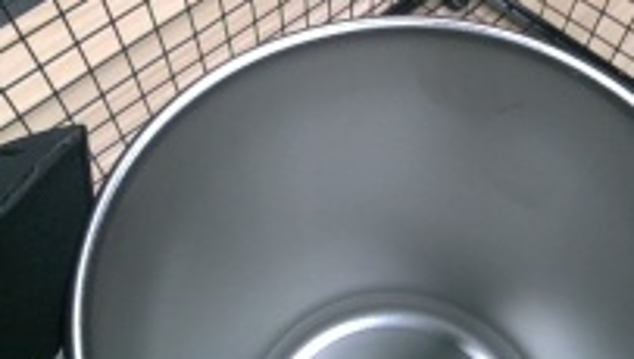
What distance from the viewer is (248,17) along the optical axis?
32.5 centimetres

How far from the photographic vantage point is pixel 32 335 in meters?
0.08

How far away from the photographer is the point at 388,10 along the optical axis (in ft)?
1.04

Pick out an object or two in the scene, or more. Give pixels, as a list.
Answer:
- steel cup (413,266)

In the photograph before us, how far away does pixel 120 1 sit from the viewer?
0.34 meters

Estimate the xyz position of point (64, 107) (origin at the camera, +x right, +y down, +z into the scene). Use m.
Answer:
(-0.110, -0.032, 0.298)

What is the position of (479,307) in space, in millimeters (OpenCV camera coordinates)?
(28, 22, 119)

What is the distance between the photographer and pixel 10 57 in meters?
0.32

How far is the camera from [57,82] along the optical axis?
0.31 m

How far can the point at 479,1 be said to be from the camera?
12.74 inches

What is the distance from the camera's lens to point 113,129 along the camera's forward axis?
0.977ft

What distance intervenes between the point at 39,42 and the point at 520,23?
9.04 inches
